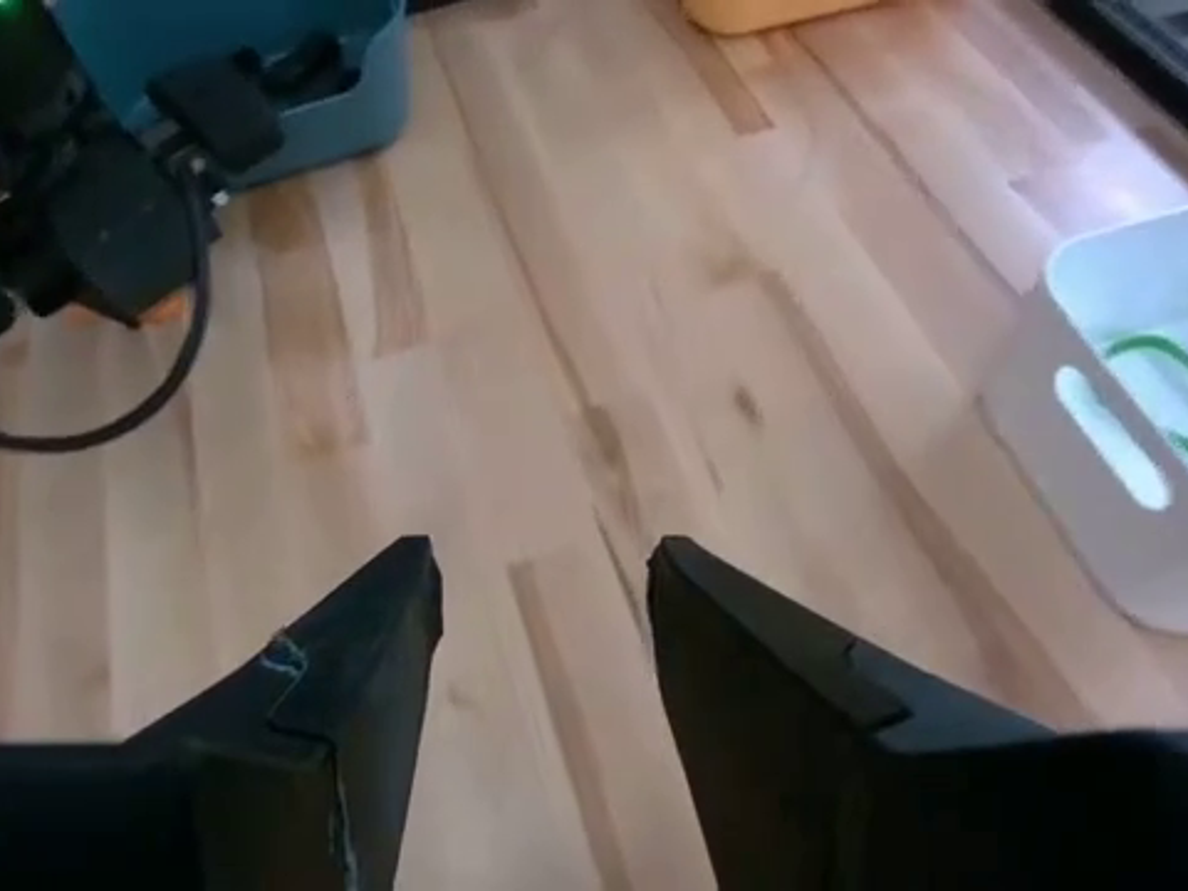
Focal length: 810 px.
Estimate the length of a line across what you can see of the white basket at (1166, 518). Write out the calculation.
Physical span ≈ 14.3 cm
Edge pixels: (1128, 226), (1128, 612)
Apparent span = 612 - 226 = 386 px
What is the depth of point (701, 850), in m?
0.283
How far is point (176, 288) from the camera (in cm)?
33.7
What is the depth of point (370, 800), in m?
0.068
